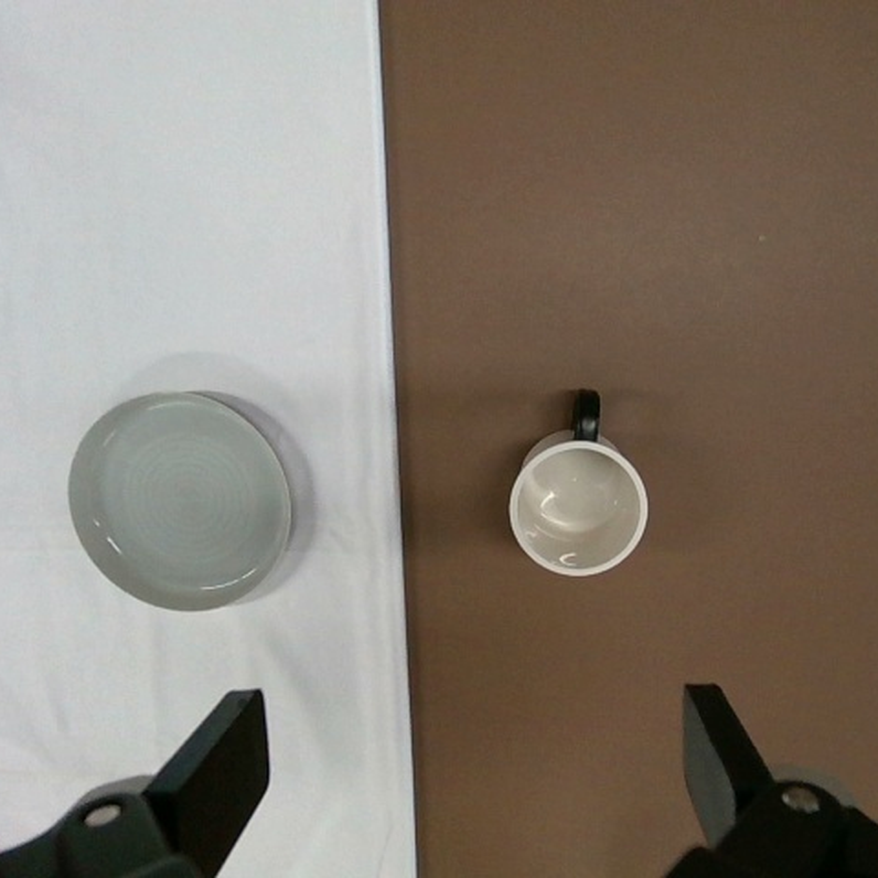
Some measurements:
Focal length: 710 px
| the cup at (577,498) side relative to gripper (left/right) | Right |
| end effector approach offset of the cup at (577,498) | 40 cm |
